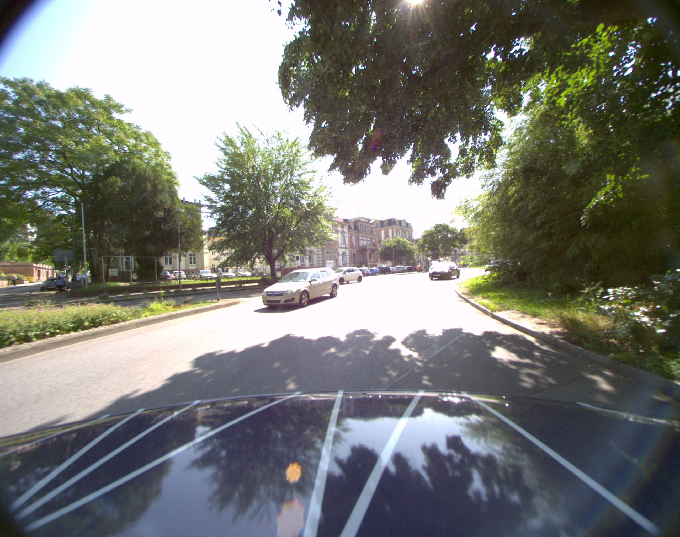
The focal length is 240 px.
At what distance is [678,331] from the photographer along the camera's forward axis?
3.06 metres

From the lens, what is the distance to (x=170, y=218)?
953 inches

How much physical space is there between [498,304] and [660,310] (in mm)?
4132

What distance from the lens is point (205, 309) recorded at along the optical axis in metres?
9.73

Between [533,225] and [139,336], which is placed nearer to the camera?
[139,336]

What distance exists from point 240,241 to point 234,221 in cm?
374

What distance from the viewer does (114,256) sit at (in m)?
36.8

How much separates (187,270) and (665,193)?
168 feet

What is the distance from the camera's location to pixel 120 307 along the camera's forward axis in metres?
12.4

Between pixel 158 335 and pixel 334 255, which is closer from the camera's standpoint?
pixel 158 335

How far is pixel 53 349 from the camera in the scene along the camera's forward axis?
5062 millimetres

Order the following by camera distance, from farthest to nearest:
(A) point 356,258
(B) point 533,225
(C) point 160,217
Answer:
(A) point 356,258 → (C) point 160,217 → (B) point 533,225

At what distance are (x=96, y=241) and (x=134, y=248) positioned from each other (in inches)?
156

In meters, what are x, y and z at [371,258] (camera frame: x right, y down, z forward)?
(7.79, -3.33, 61.19)

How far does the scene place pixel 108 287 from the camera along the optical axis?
2281 centimetres

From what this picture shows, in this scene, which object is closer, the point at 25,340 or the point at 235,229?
the point at 25,340

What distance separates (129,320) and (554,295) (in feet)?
44.5

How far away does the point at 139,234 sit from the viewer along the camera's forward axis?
20.5m

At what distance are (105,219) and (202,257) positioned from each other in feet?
72.9

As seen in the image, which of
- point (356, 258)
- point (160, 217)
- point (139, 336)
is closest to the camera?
point (139, 336)

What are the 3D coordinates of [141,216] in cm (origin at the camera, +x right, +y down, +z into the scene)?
(-1734, -470, 2072)

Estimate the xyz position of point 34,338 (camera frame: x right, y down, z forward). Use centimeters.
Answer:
(-665, 145, 517)

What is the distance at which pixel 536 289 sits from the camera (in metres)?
9.28
